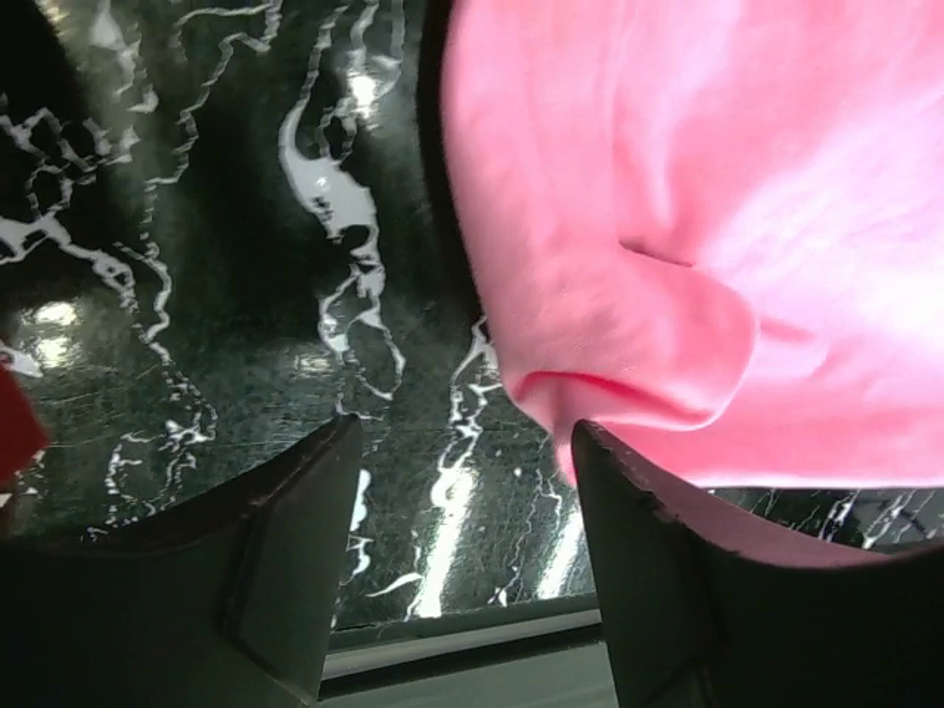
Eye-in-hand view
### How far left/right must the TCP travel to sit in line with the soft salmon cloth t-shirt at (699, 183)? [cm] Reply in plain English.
The left/right displacement of the soft salmon cloth t-shirt at (699, 183) relative to the tool tip is 7.2 cm right.

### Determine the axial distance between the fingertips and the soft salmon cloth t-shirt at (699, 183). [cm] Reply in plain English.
The approach depth from the fingertips to the soft salmon cloth t-shirt at (699, 183) is about 7.7 cm.

